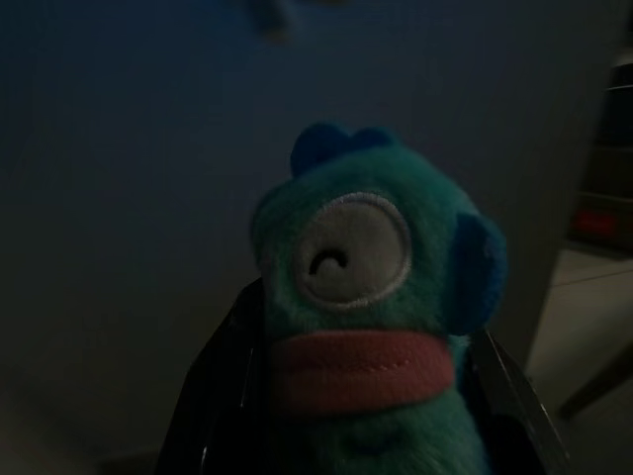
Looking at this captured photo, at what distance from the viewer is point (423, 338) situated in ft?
0.23

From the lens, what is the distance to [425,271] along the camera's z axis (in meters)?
0.07

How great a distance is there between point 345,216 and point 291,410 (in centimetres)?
3.6

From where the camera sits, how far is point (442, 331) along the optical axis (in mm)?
71

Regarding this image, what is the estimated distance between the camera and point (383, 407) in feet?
0.21

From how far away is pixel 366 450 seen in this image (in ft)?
0.21

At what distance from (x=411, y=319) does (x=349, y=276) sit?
0.043 feet

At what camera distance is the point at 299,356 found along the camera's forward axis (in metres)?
0.07

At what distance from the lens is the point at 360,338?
0.07m

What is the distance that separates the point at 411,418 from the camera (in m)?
0.06

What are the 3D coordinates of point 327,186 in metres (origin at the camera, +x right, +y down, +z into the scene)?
(0.002, -0.011, 0.080)

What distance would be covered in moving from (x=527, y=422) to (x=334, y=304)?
1.47 inches

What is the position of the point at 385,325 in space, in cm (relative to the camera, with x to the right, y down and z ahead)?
(1.2, 1.5, 6.9)

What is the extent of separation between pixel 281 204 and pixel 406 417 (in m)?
0.05

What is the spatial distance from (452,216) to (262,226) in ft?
0.12

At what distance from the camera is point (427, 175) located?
0.08m

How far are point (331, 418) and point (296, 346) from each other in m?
0.01

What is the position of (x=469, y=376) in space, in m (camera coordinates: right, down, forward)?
(0.029, 0.026, 0.074)
